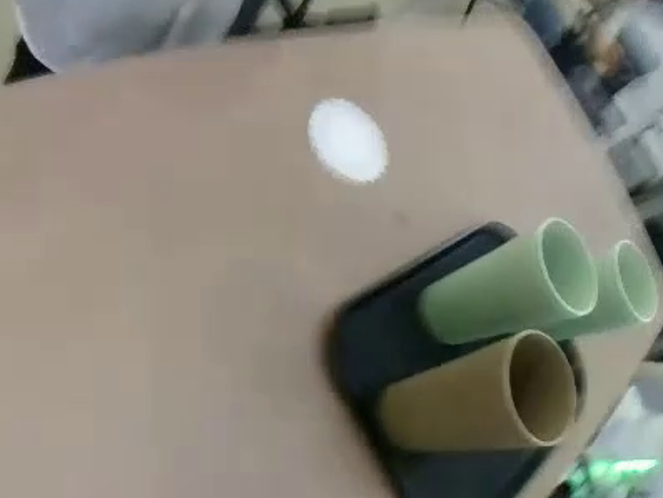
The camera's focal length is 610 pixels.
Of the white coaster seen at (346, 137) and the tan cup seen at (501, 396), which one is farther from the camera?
The white coaster, it's more distant.
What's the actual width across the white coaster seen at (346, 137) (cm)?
Just about 9.5 centimeters.
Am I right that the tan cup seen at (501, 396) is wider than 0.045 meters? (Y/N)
Y.
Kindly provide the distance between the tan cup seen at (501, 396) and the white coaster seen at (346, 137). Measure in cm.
They're about 30.5 centimeters apart.
